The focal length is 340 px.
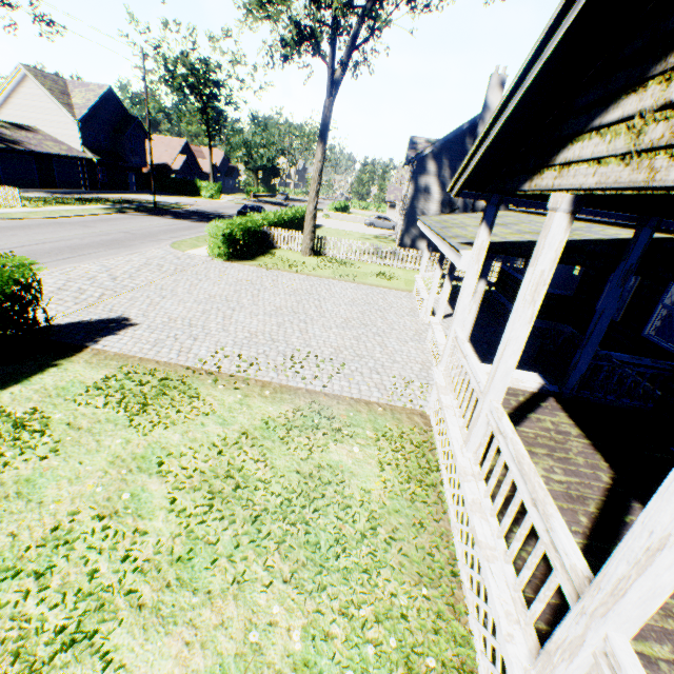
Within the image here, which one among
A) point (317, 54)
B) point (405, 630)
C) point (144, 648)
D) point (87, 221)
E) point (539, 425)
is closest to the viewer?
point (144, 648)

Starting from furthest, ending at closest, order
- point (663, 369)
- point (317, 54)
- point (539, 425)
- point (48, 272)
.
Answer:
1. point (317, 54)
2. point (48, 272)
3. point (663, 369)
4. point (539, 425)

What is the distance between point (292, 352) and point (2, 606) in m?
6.62

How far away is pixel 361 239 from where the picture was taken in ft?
105

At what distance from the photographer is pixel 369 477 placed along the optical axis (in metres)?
5.55

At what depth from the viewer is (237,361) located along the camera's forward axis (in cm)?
837

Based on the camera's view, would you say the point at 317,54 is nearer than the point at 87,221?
Yes

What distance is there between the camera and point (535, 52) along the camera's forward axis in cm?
310

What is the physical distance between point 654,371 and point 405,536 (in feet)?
19.0

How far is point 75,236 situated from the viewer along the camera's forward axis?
58.6 feet

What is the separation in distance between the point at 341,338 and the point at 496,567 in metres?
7.63

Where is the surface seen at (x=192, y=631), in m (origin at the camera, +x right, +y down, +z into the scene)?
(-1.47, 2.98, 3.41)

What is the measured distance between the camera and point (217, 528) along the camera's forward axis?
14.5 feet

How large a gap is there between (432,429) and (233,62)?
4818cm

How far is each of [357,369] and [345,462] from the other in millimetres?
3355

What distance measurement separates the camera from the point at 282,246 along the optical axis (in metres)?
22.1

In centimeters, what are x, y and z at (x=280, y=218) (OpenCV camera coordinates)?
(-414, -871, 2478)

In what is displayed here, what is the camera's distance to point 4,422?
18.2 feet

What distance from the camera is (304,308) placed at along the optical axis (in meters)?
12.6

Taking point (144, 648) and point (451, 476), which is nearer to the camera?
point (144, 648)

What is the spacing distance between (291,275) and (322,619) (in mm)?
14443

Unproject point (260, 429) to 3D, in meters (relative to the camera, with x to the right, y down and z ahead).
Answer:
(-1.42, 1.71, 6.26)

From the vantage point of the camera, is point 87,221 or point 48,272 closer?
point 48,272
